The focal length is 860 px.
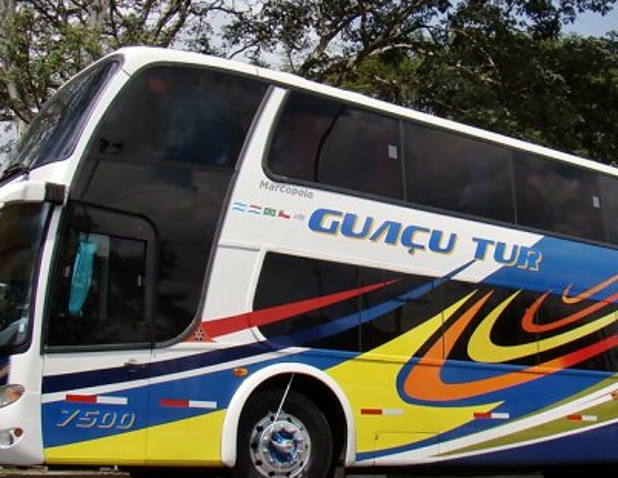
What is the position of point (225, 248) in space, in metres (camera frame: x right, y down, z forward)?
(-0.71, 0.08, 7.43)

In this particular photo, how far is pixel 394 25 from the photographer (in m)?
18.1

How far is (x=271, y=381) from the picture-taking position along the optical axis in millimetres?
7515

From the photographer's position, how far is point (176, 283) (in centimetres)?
717

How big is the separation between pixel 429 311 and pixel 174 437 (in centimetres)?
299

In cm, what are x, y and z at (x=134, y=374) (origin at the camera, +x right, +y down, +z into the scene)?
(-137, 106, 687)

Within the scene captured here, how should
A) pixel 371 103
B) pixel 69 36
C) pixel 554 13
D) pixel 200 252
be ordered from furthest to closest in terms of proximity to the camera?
1. pixel 554 13
2. pixel 69 36
3. pixel 371 103
4. pixel 200 252

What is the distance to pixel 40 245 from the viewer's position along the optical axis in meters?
6.75

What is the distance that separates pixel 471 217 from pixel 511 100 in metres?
9.06

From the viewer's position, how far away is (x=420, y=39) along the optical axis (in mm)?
18633

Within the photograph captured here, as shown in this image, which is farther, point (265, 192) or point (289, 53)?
point (289, 53)

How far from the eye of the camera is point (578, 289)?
32.8 feet

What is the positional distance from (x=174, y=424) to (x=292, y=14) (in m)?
13.5

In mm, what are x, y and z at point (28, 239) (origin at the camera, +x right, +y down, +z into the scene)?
(-2189, -1, 6903)

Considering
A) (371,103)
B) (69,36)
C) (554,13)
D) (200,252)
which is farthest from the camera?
(554,13)

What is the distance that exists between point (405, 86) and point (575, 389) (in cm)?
931

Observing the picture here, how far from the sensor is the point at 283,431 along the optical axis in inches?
293

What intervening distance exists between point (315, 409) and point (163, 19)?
12.3 meters

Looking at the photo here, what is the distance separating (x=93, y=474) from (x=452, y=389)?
18.2 ft

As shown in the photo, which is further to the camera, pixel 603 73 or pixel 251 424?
pixel 603 73

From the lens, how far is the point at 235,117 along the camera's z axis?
305 inches

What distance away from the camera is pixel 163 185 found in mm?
7241

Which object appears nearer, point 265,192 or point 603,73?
point 265,192
